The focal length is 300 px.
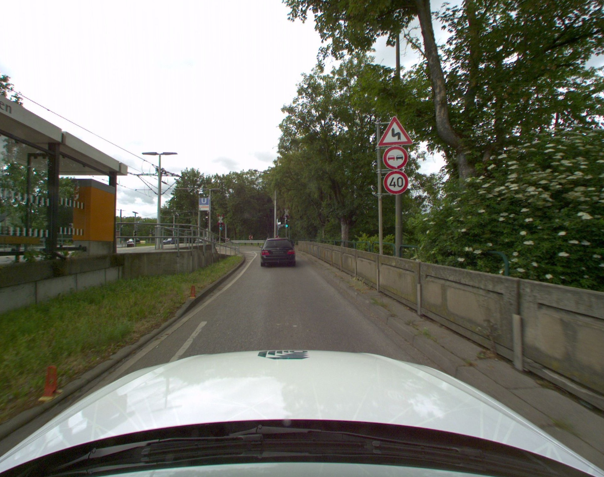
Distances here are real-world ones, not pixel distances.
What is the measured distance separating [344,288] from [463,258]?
122 inches

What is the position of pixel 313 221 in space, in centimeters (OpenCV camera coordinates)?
(119, -197, 3561)

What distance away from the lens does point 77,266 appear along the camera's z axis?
661cm

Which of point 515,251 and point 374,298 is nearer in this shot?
point 374,298

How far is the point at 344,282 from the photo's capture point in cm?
899

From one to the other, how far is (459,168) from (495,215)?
2032 millimetres

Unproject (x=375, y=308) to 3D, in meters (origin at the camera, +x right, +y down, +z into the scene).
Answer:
(1.41, 1.36, 6.12)

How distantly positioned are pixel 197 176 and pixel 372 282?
65.9 m

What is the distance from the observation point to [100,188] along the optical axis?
7.67 meters

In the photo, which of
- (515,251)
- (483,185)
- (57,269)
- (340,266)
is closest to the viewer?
(57,269)

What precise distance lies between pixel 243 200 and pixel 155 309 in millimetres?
42544

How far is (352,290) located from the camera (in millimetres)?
7823

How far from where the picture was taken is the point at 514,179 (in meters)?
7.82

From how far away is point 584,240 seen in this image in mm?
6809

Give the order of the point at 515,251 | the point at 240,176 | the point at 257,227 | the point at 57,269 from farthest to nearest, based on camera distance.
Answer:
1. the point at 257,227
2. the point at 240,176
3. the point at 515,251
4. the point at 57,269

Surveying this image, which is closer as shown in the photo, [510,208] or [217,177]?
[510,208]

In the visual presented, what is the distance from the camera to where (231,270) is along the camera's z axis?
39.9 ft

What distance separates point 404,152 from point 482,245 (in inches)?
113

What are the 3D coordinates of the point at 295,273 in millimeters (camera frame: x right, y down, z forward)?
(-298, 1377, 12256)

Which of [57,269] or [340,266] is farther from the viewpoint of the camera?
[340,266]

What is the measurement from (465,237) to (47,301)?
9.55m

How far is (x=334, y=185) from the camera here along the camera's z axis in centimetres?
2387

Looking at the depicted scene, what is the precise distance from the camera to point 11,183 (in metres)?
22.4
